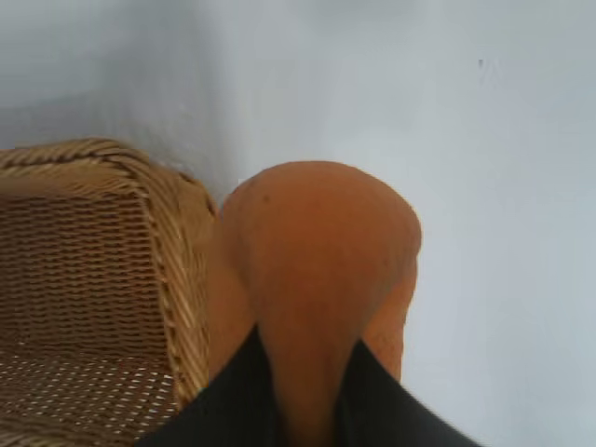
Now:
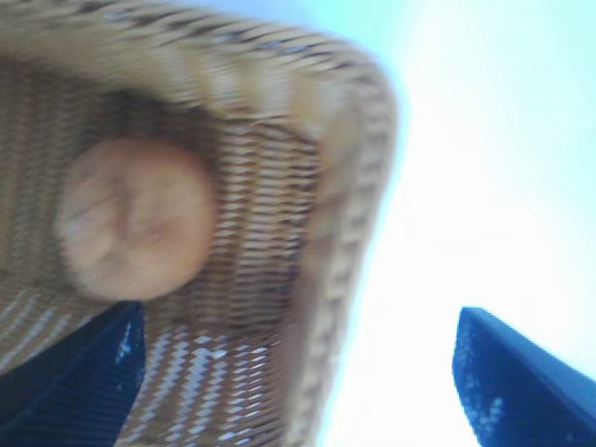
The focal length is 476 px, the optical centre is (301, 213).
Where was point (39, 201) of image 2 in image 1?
[47, 272]
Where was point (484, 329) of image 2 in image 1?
on the gripper
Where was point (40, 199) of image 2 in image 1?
[47, 271]
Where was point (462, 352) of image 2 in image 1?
on the gripper
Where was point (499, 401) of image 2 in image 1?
on the gripper
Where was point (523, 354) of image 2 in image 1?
on the gripper
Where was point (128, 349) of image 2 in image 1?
on the gripper
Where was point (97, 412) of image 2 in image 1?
on the gripper
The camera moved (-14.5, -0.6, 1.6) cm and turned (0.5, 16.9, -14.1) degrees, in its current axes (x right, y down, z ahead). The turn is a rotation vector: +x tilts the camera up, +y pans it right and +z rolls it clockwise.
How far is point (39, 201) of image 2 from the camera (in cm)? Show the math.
In image 1: (47, 272)
Lens distortion: small
With the camera's turn undone = (47, 272) rotated by (-0.5, -16.9, 14.1) degrees = (-184, 192)
Disparity in x = -184 − 39 = -223 px
Pixels from centre = -184 − 301 = -485 px
Depth = (focal length × move right − pixels from centre × move ahead) ÷ disparity = (476 × (-14.5) − (-485) × 1.6) ÷ (-223) = (-6902 − (-776)) ÷ (-223) = -6126 ÷ (-223) = 27.5 cm
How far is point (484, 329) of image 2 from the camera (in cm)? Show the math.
In image 1: it moves with the camera, so can't triangulate
Estimated depth ≈ 10.6 cm
